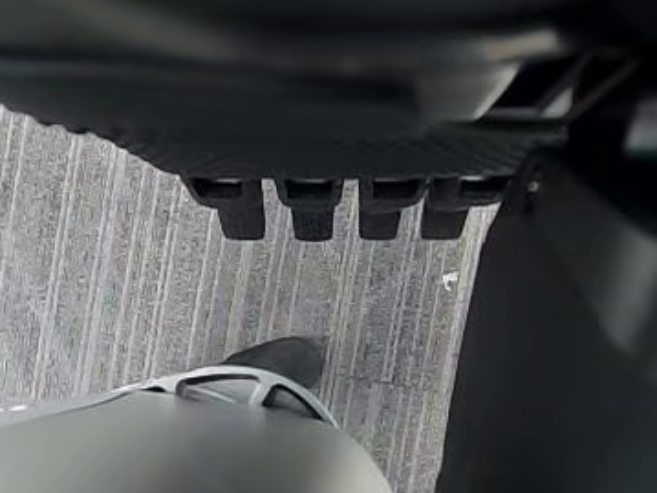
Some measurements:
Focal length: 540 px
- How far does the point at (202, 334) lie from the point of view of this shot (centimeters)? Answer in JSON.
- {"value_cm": 60.3}
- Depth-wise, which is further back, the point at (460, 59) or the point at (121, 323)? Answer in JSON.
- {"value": "point at (121, 323)"}
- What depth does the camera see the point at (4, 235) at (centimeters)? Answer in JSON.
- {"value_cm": 60.6}
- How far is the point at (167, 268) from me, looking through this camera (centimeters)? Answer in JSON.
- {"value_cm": 61.1}
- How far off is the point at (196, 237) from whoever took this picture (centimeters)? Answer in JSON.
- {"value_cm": 61.6}
